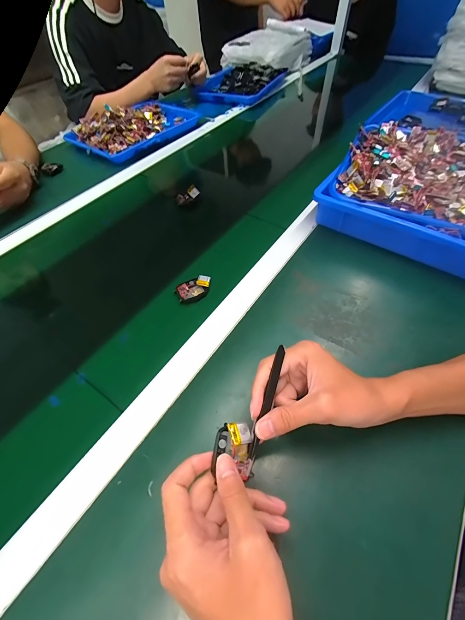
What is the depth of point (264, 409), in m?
0.258
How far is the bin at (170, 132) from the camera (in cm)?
77.6
